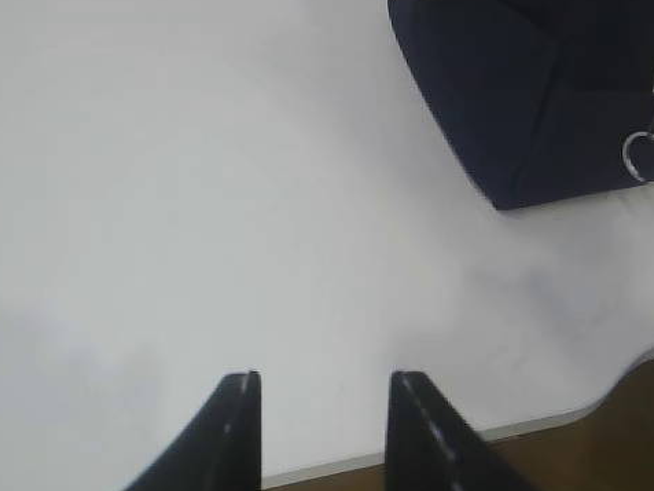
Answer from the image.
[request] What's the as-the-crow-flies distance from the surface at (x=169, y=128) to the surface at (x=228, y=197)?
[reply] Roughly 0.083 metres
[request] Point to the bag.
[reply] (x=558, y=61)
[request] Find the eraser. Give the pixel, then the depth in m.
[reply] Not found
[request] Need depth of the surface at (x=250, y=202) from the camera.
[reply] Roughly 0.447 metres
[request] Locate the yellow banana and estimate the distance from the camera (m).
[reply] Not in the image
